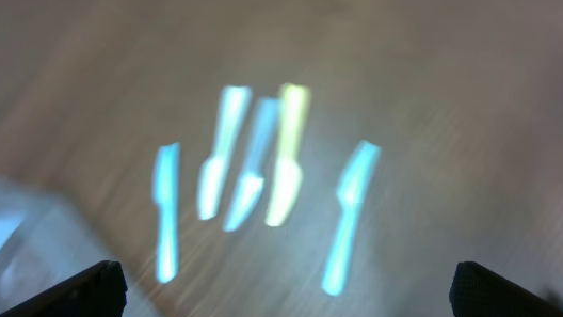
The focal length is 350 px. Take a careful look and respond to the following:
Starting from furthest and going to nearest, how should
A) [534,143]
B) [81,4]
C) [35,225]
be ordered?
[81,4] → [35,225] → [534,143]

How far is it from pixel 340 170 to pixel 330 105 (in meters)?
0.08

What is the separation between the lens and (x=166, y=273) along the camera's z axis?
440 millimetres

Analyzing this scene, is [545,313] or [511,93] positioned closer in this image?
[545,313]

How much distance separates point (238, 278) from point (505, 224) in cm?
29.8

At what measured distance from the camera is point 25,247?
504mm

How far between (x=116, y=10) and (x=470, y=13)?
49.6 cm

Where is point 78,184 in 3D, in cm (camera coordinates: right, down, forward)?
(-29.4, 3.7, 49.7)

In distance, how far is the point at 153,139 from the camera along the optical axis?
0.48 metres

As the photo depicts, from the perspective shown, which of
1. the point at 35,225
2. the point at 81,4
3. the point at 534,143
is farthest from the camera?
the point at 81,4

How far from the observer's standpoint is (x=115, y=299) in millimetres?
92

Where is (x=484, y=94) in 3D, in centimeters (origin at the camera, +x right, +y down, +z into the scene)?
(22.3, -7.0, 37.6)

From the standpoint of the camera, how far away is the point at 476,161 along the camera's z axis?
1.208ft

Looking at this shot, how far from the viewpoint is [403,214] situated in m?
0.38

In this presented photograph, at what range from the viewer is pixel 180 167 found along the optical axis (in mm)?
458

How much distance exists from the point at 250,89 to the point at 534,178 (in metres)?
0.34

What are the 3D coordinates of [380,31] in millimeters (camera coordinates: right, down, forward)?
(120, -154, 417)

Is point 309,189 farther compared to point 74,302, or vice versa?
point 309,189

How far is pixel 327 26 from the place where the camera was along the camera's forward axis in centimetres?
43.6

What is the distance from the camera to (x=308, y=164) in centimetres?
41.5

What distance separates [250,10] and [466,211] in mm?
366

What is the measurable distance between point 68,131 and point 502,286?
580 mm

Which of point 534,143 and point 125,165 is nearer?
point 534,143
